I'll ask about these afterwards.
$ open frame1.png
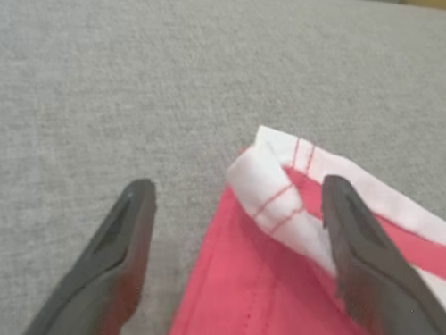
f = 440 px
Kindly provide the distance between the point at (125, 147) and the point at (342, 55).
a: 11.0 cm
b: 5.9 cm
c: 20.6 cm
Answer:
a
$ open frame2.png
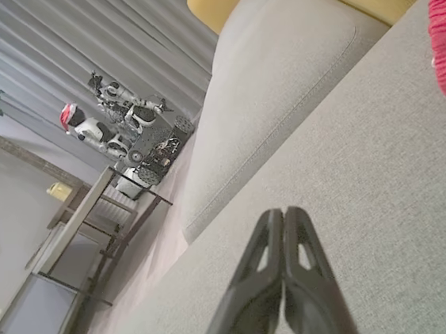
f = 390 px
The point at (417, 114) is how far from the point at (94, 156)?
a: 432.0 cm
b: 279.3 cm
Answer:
a
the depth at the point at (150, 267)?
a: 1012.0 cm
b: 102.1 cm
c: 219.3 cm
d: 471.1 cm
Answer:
c
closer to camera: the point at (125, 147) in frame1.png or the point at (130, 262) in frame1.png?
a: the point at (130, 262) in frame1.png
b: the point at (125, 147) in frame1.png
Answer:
a
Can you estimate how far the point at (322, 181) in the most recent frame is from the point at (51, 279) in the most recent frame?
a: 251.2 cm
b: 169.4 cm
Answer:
a
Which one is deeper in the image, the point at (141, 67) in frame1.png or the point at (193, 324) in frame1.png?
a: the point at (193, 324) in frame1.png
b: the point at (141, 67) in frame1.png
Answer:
b
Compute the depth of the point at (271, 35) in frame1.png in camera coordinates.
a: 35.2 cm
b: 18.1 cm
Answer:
b
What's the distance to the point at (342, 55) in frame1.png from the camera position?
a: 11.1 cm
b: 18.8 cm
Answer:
b
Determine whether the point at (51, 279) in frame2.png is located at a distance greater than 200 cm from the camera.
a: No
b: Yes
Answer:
b
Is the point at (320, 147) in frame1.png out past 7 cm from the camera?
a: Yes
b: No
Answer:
a
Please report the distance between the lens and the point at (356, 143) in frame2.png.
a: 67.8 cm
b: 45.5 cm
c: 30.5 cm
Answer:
c
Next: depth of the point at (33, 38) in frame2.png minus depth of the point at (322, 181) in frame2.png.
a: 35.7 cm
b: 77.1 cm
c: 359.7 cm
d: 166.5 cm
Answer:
c
